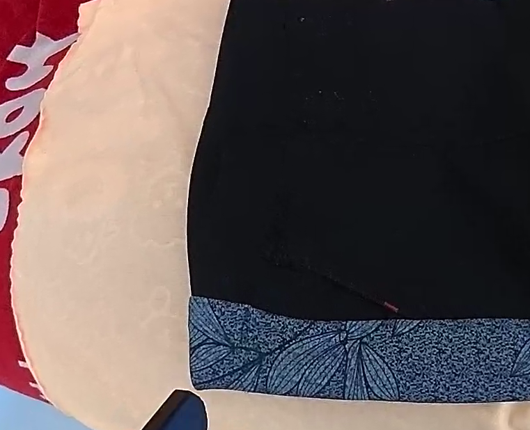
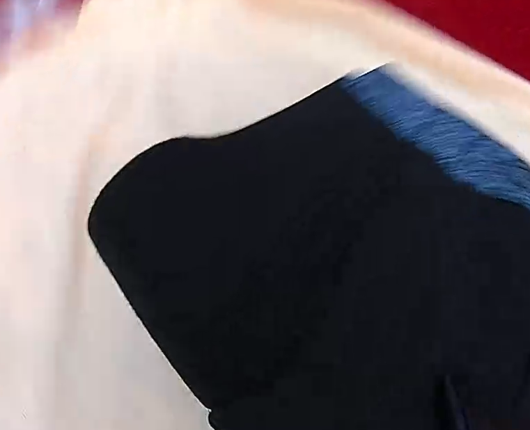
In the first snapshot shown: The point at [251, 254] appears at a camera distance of 25 centimeters.
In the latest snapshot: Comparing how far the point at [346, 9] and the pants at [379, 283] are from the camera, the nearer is the pants at [379, 283].
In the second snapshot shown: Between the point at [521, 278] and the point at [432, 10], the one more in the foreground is the point at [521, 278].
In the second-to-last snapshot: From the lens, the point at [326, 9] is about 31 centimeters away.
